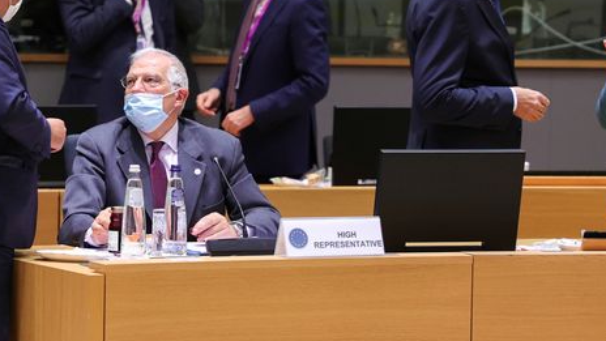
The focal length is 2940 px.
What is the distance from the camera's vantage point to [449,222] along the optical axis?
7.04m

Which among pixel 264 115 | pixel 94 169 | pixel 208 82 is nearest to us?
pixel 94 169

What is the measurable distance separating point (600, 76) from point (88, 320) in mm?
8800

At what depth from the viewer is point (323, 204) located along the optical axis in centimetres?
1035

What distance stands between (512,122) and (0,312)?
2.32 m

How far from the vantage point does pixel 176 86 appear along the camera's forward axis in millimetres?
8166

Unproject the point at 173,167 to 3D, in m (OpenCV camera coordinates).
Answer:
(-0.33, -0.01, 7.50)

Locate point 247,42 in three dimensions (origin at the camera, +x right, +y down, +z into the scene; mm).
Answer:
(-222, -512, 11736)

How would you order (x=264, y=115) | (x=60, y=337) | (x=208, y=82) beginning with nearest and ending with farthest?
(x=60, y=337), (x=264, y=115), (x=208, y=82)

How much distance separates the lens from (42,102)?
1403 cm

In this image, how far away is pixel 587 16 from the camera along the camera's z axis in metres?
15.1

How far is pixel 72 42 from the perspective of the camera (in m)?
12.7

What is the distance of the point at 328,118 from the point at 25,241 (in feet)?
23.7

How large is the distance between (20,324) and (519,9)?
805cm

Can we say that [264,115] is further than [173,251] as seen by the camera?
Yes

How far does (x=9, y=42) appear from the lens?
7.32 metres

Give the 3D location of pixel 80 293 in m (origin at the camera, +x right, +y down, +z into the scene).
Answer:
(-0.49, 0.27, 6.47)

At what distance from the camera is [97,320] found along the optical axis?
636 centimetres

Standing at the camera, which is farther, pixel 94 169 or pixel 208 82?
pixel 208 82

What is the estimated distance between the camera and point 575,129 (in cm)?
1500

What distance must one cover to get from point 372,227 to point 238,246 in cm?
32

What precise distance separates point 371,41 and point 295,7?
319 cm

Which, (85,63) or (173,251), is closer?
(173,251)
